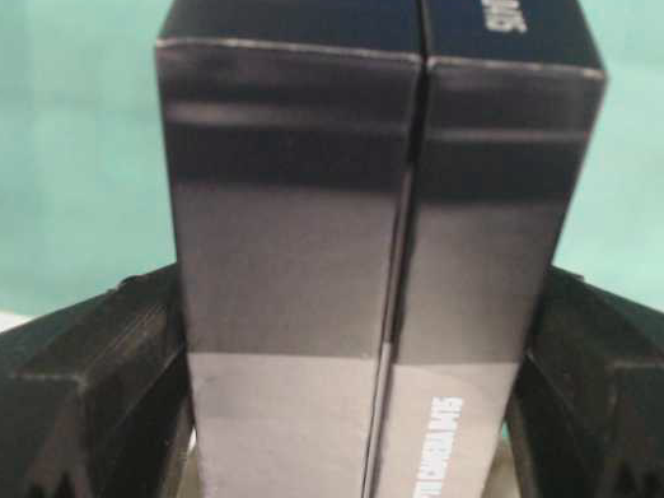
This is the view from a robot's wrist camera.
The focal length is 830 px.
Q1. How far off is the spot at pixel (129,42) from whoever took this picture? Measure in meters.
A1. Depth: 0.417m.

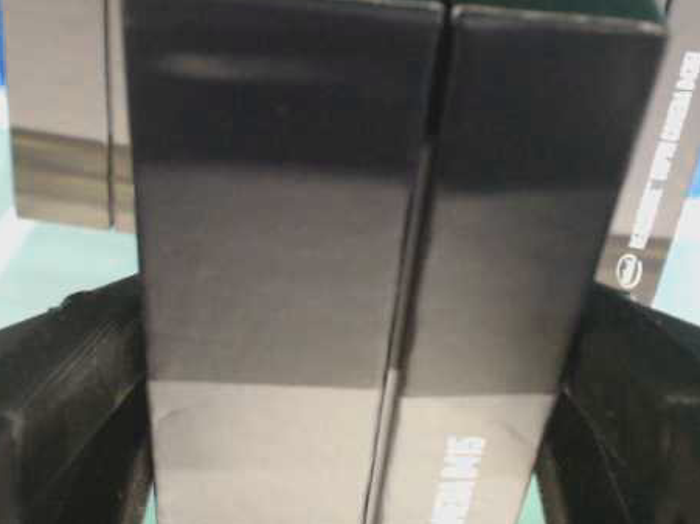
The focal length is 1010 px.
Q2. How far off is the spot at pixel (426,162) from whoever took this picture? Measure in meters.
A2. Depth: 0.104m.

